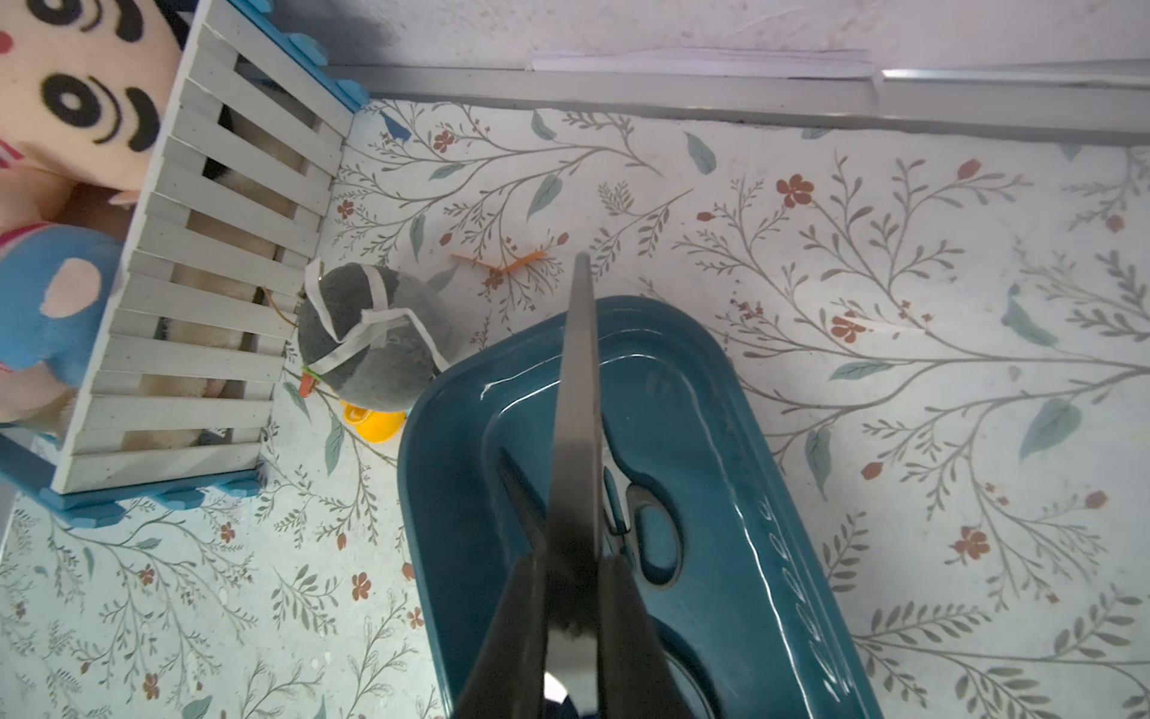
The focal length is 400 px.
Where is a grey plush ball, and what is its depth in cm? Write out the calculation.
Position in the image: (372, 337)
Edges: (361, 408), (391, 269)
Span in pixels = √((391 − 361)² + (408 − 269)²) = 142 px
True span ≈ 7.8 cm
Depth = focal length × true span ÷ span in pixels = 400 × 7.8 ÷ 142 = 22.0 cm
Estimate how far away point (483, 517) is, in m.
0.245
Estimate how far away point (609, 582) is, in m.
0.079
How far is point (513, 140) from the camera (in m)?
0.298
